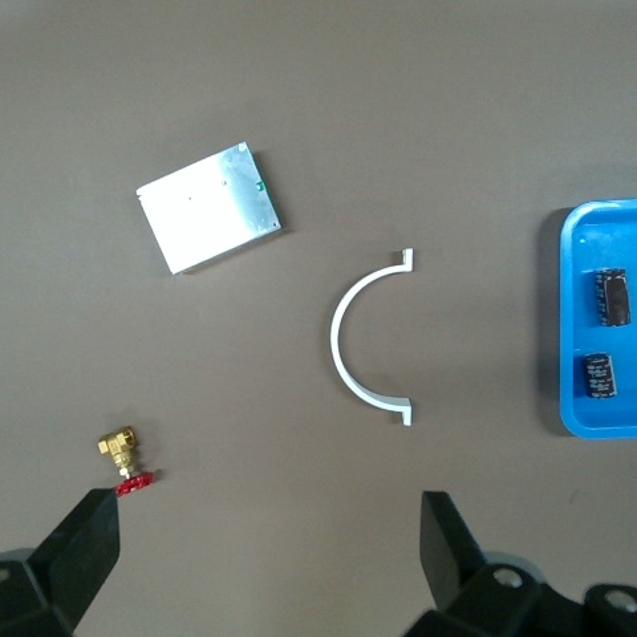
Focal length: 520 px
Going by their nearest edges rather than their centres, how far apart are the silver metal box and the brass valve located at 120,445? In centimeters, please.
20.0
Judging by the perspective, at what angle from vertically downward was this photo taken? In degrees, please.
6
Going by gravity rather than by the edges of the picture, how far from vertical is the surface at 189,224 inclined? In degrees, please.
88
